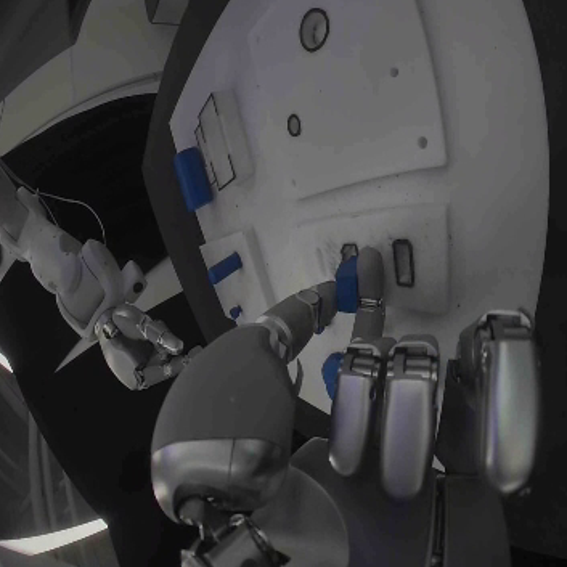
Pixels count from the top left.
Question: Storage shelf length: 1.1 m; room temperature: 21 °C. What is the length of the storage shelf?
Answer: The storage shelf is 1.1 m long.

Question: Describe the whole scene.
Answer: A metallic robot hand reaches over a pale work surface, holding a small blue piece between its finger and thumb near a white panel with slots. Other white panels with holes and outlined shapes lie on the surface, along with a few more blue pieces. A second robot hand is visible on the left against a dark background.

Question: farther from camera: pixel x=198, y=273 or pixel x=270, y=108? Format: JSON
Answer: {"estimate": "pixel x=198, y=273"}

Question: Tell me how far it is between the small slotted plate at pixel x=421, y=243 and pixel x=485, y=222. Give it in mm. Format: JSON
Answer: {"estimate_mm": 35}

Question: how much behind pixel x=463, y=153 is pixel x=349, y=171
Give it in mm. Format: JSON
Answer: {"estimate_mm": 43}

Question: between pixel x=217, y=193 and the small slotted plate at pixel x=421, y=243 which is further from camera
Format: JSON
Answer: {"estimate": "pixel x=217, y=193"}

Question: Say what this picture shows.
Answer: A robot hand grips a small blue piece above white panels with holes and slots, while another robot hand is visible to the left.

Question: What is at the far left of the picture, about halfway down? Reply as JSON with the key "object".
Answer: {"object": "robot arm and hand"}

